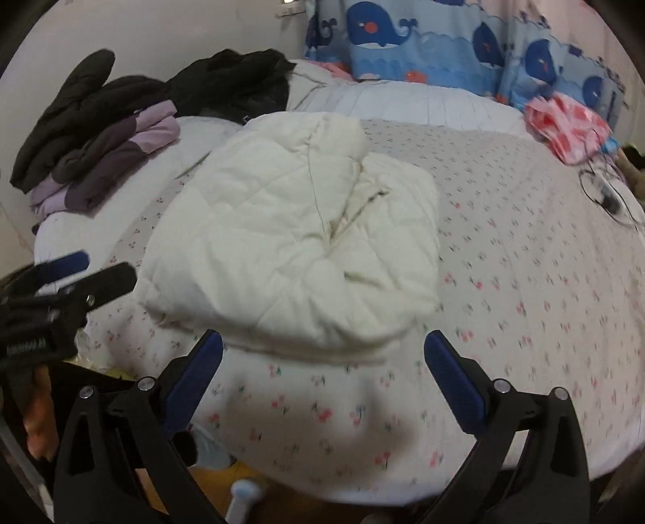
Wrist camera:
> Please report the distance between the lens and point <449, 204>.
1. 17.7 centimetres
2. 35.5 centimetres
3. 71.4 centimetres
2. 35.5 centimetres
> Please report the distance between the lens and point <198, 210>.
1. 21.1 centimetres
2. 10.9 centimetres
1. 21.1 centimetres
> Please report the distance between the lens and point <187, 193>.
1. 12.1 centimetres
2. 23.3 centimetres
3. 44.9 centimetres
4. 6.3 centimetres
2. 23.3 centimetres
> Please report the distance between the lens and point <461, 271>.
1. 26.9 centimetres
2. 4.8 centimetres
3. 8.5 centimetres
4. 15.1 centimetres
1. 26.9 centimetres
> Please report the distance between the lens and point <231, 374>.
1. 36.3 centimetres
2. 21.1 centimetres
2. 21.1 centimetres
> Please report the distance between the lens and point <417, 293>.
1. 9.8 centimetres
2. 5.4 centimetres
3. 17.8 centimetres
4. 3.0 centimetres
3. 17.8 centimetres
